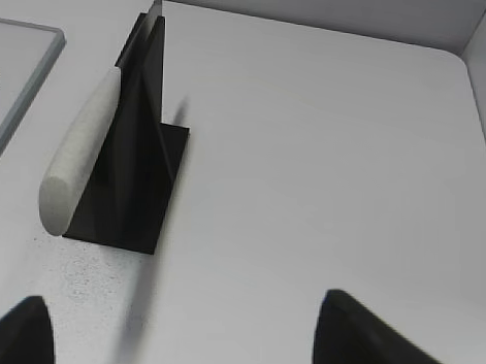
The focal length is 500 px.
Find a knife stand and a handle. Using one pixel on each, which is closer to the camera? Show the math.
Knife stand: at (123, 205), depth: about 39.7 cm
Handle: at (72, 164), depth: about 26.5 cm
Depths: 26.5 < 39.7
Closer to the camera: handle
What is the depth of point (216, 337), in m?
0.373
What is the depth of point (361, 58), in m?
0.607
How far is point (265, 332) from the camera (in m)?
0.379
